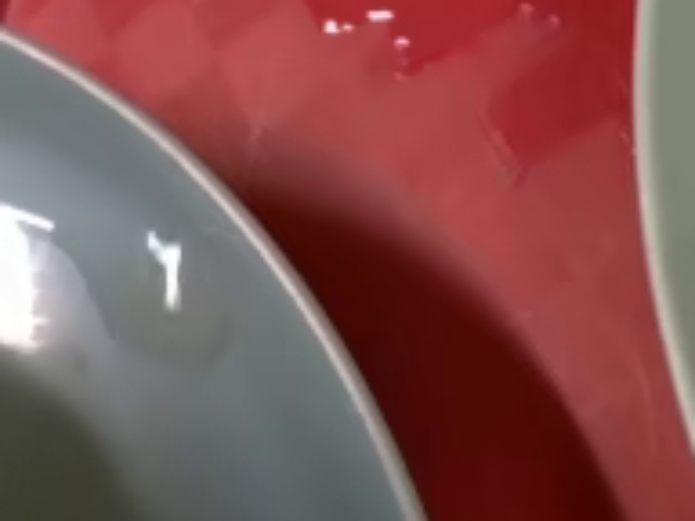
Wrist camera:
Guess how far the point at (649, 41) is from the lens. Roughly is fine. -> Roughly 0.09m.
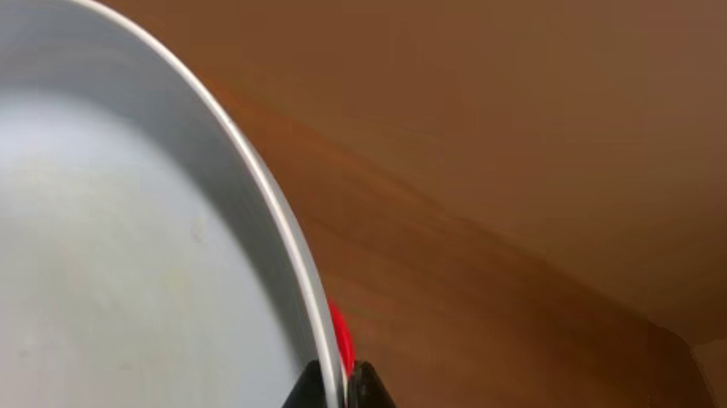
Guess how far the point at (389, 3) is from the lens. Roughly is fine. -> Roughly 0.36m.
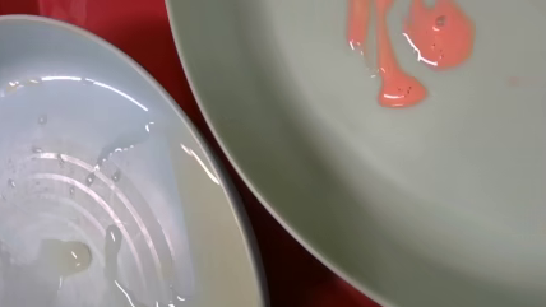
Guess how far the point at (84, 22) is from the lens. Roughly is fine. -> Roughly 0.16m.
